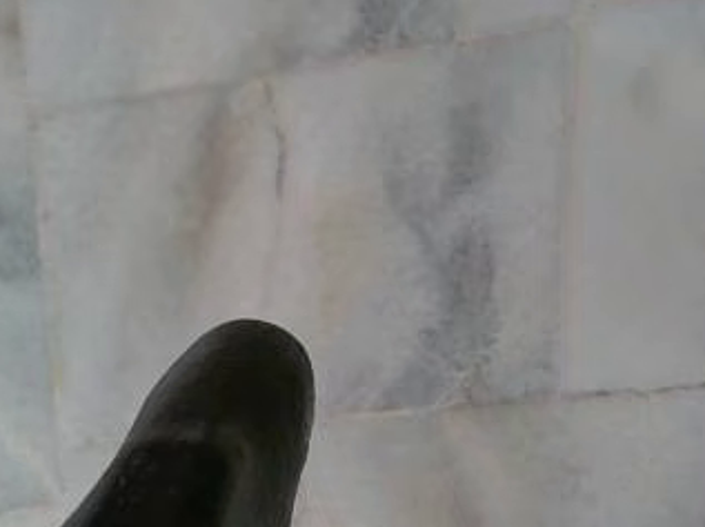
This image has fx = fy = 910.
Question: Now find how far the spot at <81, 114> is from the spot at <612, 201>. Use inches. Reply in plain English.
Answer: My estimate is 16.9 inches.

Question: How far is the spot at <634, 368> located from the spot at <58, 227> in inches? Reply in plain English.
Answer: About 18.1 inches, straight-line.

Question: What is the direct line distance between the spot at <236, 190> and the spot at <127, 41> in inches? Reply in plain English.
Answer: Looks like 6.4 inches.

